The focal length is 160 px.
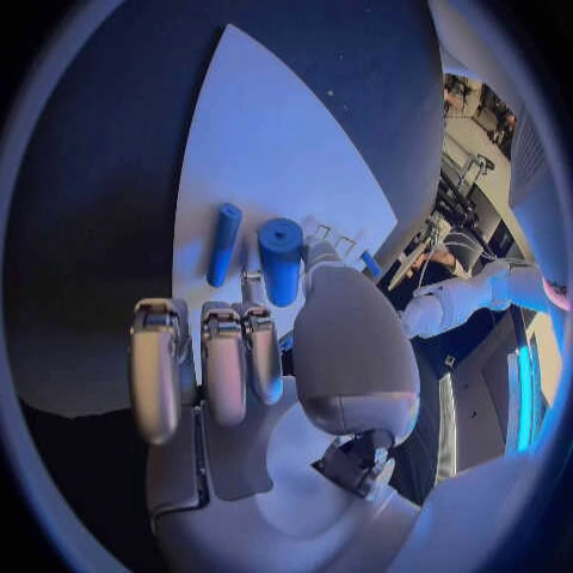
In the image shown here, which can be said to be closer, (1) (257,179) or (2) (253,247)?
(1) (257,179)

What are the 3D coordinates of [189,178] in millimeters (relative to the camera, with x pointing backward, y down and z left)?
(-70, -46, 50)

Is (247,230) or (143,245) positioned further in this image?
(247,230)

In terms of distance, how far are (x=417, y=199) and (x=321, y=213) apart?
34.2cm

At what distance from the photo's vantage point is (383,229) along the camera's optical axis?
0.889 ft

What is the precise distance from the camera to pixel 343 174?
0.423ft

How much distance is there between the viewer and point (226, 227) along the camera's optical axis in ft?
0.288

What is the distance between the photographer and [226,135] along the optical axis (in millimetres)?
67

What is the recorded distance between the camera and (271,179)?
0.100 metres

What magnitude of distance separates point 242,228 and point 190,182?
0.160 ft

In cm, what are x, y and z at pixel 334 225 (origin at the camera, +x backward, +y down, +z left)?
(-17.3, -5.5, -6.0)

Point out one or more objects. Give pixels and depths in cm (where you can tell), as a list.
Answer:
- thinner blue pin (223, 244): 9.3 cm
- short blue cylinder (282, 260)

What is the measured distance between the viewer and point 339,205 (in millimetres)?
156

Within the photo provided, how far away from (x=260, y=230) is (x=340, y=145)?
0.087 m

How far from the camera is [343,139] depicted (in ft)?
0.338

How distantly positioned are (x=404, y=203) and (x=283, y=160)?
0.988ft

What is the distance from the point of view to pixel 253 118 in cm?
6.8

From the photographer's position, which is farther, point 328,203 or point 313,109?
point 328,203
